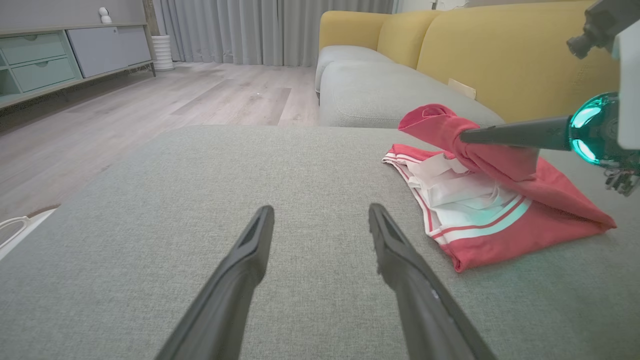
Question: What's the distance from my viewpoint to the cloth at x=500, y=235 (millimetres)? A rough figure will do.
Answer: 224 mm

Question: What's the distance from my viewpoint to pixel x=439, y=321 (millimetres)? A rough figure will do.
Answer: 56 mm

Question: What's the distance from my viewpoint to pixel x=191, y=91 (millimetres)? A rough figure will do.
Answer: 2103 mm

Question: What's the distance from my viewpoint to pixel x=334, y=205 (millimetres)? A rough figure will do.
Answer: 275 mm

Question: What's the distance from my viewpoint to pixel x=153, y=209 (millimetres)? A rough figure will do.
Answer: 266 mm

